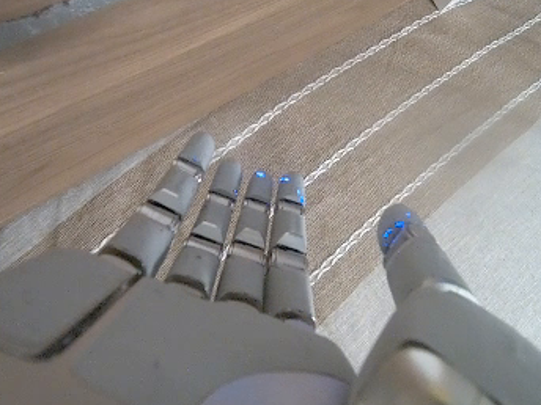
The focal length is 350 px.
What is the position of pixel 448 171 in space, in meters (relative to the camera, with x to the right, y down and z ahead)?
(0.287, -0.045, 0.568)

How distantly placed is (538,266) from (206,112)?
570 millimetres

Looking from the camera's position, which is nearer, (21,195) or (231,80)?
(21,195)

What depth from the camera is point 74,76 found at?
10.63 inches

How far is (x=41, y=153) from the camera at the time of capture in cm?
33.0

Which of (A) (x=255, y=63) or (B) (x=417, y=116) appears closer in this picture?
(A) (x=255, y=63)

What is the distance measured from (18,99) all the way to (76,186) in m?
0.204

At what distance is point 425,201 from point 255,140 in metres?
0.279

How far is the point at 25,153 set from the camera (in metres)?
0.315

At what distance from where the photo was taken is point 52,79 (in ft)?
0.848

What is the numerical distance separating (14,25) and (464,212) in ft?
1.937

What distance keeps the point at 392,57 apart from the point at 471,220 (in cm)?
27.6

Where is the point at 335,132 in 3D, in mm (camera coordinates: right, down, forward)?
(100, -98, 544)

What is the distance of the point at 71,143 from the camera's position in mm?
347

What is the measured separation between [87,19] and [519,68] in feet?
2.273

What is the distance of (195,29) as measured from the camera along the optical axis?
0.313m

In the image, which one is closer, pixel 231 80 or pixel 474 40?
pixel 231 80

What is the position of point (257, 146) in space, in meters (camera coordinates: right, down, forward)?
(-0.019, -0.074, 0.512)

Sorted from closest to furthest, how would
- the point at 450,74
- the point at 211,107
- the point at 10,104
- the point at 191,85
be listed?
the point at 10,104 < the point at 191,85 < the point at 211,107 < the point at 450,74

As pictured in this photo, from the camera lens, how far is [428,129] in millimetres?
575

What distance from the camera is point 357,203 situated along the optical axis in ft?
1.734

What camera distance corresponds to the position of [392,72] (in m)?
0.580

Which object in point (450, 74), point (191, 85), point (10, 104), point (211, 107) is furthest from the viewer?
point (450, 74)
